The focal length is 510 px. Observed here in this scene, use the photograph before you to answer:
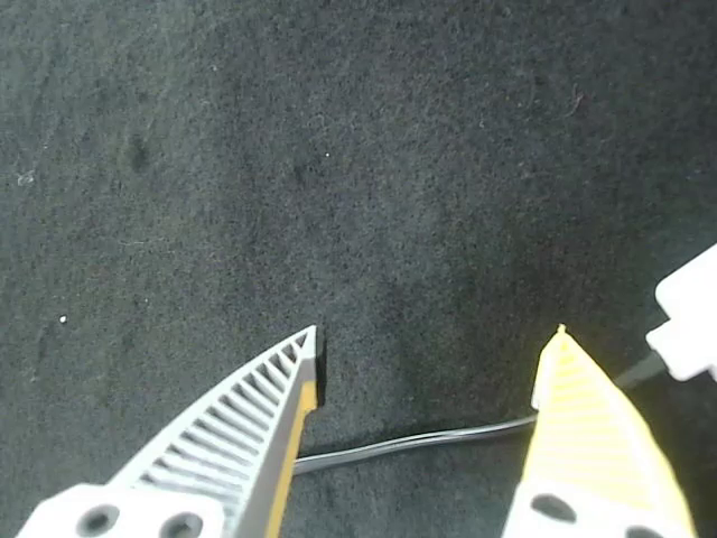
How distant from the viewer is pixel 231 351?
16.0 centimetres

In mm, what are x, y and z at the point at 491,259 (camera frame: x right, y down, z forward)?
(39, -1, 138)

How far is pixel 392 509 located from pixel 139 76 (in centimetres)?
15.8

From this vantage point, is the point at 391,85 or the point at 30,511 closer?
the point at 391,85

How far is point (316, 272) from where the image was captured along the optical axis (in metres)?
0.152

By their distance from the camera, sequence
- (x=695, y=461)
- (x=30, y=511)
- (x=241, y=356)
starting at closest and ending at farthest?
(x=695, y=461), (x=241, y=356), (x=30, y=511)

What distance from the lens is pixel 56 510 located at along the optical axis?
7.3 cm

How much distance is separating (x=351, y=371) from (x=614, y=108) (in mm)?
99

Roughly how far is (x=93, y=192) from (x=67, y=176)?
13 millimetres

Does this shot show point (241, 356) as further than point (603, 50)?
Yes

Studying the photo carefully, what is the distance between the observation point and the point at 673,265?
0.125 metres

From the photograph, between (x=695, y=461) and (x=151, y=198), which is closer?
(x=695, y=461)

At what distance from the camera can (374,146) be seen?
14.8 centimetres

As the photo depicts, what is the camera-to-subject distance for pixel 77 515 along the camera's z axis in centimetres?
7.3

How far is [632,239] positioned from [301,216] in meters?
0.089

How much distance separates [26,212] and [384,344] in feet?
0.459

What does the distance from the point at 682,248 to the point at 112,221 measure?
170mm

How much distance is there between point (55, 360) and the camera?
0.181 metres

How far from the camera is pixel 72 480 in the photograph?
17.8 centimetres

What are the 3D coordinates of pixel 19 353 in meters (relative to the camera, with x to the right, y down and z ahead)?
(-0.119, 0.033, 0.186)

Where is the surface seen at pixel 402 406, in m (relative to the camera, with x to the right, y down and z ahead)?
(0.016, 0.041, 0.144)

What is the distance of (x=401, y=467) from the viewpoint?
0.471ft

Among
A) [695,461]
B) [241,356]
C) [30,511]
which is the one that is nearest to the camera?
[695,461]
